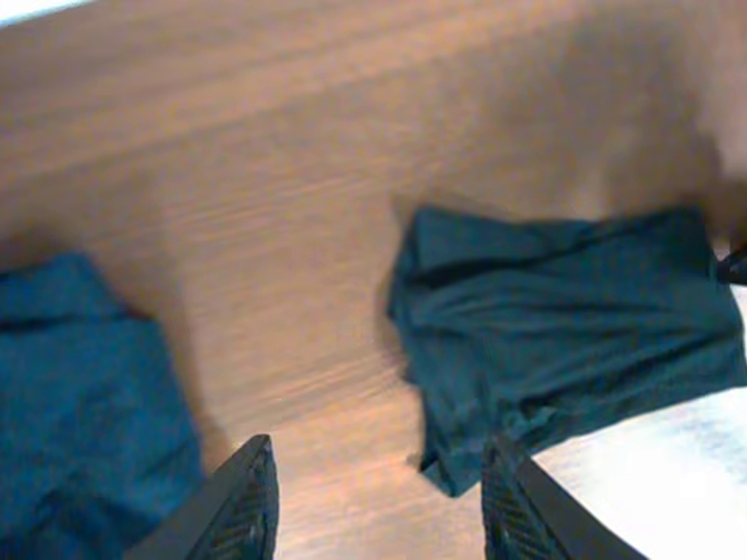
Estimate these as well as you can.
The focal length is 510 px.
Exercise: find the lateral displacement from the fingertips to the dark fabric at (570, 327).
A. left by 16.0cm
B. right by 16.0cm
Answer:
B. right by 16.0cm
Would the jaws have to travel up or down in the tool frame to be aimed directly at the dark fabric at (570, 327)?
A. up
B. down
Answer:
B. down
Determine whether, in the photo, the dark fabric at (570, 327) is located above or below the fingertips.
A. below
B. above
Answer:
B. above
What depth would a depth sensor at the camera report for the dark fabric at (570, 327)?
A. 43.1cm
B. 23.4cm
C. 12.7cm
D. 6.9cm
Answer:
A. 43.1cm
